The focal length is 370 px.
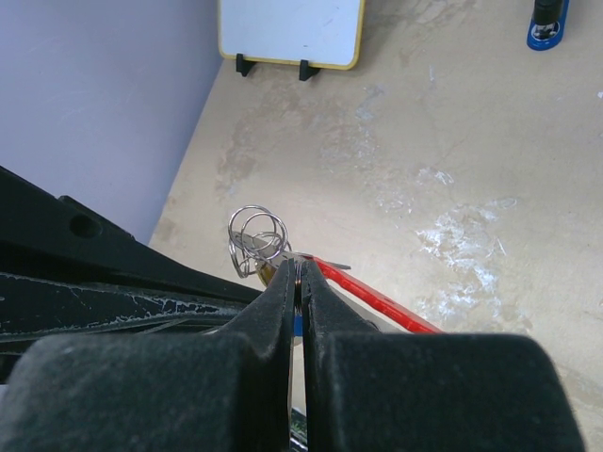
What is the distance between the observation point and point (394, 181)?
49.5cm

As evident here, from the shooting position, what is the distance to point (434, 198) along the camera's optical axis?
1.518 feet

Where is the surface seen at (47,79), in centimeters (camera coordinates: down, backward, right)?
(-21.8, -52.6, -37.4)

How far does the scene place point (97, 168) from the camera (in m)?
0.61

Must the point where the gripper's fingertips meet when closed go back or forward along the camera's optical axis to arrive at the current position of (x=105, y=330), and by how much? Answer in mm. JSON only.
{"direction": "back", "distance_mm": 30}

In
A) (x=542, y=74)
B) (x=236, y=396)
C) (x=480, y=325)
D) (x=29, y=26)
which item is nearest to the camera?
(x=236, y=396)

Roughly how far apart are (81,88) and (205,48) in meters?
0.26

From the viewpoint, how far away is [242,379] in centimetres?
3.5

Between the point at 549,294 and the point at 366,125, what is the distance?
31.6cm

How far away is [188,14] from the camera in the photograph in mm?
675

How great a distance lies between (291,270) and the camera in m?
0.13

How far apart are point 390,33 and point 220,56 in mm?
364

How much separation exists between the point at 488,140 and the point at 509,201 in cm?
8.1

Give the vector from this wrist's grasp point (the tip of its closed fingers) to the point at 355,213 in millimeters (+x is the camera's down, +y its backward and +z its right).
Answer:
(-40, -361, 67)

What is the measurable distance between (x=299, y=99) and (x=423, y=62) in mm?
202

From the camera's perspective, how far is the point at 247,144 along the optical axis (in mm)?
647

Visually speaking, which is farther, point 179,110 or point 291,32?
point 179,110

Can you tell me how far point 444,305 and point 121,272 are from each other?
380 millimetres

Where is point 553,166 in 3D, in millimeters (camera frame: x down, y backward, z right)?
(-72, -407, 273)

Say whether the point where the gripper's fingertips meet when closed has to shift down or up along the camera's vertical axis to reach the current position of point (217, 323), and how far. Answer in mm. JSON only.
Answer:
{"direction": "down", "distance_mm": 20}

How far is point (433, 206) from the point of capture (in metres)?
0.46

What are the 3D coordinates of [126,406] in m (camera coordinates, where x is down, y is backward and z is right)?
(0.015, -0.031, -0.015)

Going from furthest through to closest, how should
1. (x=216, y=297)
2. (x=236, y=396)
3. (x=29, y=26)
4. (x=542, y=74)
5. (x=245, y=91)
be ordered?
(x=245, y=91), (x=29, y=26), (x=542, y=74), (x=216, y=297), (x=236, y=396)

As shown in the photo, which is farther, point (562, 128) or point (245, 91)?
point (245, 91)

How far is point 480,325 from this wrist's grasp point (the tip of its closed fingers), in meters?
0.33

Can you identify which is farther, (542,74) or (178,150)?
(178,150)

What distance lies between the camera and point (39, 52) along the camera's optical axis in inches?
20.06
